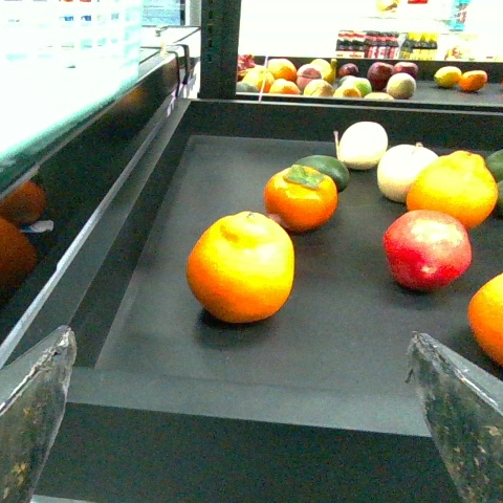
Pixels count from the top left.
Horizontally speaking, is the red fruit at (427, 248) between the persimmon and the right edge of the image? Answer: yes
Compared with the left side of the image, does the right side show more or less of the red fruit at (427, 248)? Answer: more
